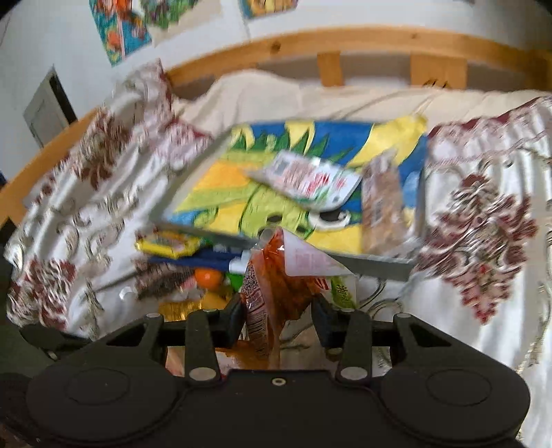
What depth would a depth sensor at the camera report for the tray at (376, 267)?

Roughly 21 centimeters

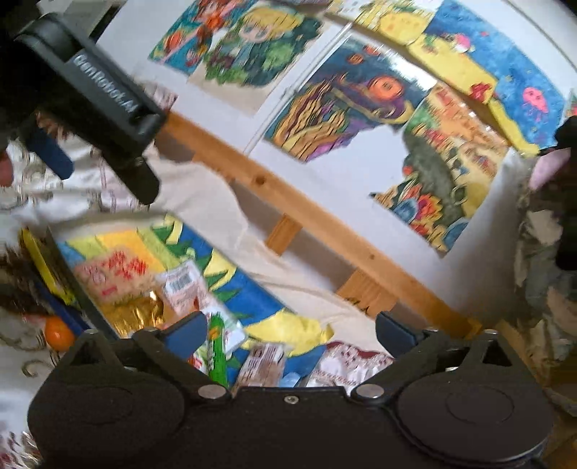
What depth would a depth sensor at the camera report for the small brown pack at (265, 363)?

Roughly 27 centimeters

